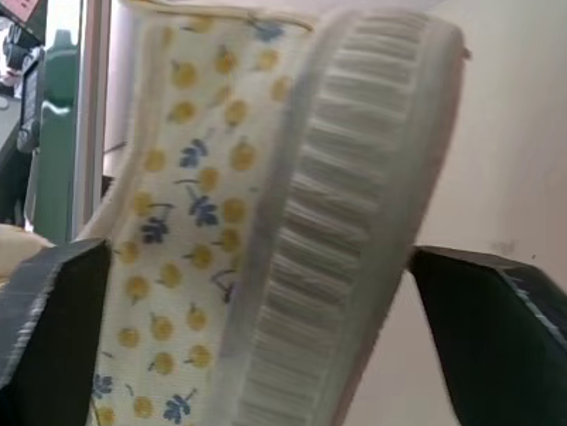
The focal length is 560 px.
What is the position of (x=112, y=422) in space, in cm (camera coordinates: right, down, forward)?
(-4.2, 5.1, 13.1)

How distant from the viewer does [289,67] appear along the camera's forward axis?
0.107m

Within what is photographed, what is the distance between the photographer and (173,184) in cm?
12.0

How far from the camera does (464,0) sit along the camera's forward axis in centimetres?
23.2

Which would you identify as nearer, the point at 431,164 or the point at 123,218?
the point at 431,164

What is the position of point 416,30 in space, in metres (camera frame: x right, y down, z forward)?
(0.022, -0.031, 0.098)

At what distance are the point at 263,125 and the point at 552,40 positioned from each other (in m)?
0.143

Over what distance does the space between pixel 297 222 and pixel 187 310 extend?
1.47 inches

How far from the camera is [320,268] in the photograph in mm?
94

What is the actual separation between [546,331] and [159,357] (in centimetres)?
7.9

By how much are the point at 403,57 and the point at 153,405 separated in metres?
0.089

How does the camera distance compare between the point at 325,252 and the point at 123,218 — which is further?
the point at 123,218

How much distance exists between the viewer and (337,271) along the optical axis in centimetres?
9.3

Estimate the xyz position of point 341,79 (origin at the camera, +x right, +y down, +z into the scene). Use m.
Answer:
(0.009, -0.022, 0.095)

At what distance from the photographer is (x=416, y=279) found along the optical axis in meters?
0.111

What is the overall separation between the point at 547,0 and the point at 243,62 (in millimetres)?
141

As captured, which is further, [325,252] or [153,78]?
[153,78]

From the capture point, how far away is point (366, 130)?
0.092 meters

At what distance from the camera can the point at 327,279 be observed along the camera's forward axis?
0.094 m

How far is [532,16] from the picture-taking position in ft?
0.689

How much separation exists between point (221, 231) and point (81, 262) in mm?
32
